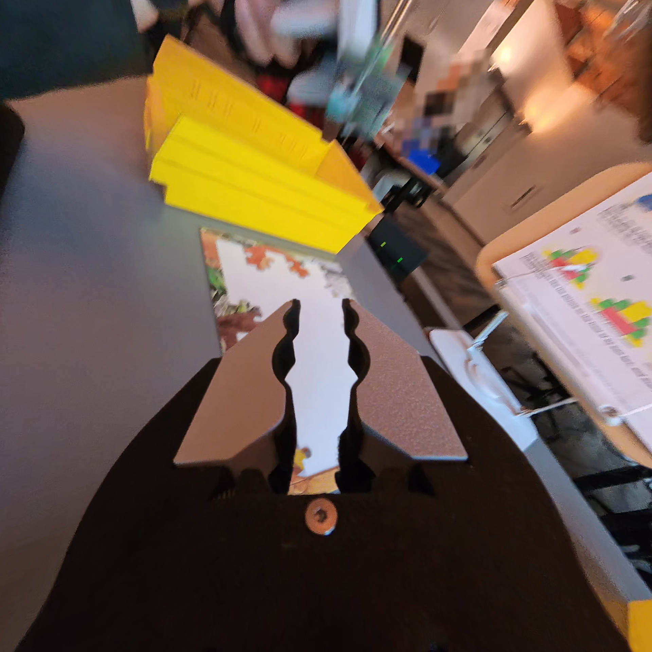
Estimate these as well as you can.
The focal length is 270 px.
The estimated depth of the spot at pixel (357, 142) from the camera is 3029mm.
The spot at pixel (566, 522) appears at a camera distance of 379mm.
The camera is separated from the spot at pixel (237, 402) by 78mm.
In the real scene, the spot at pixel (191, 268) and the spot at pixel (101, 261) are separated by 71mm, point to point.
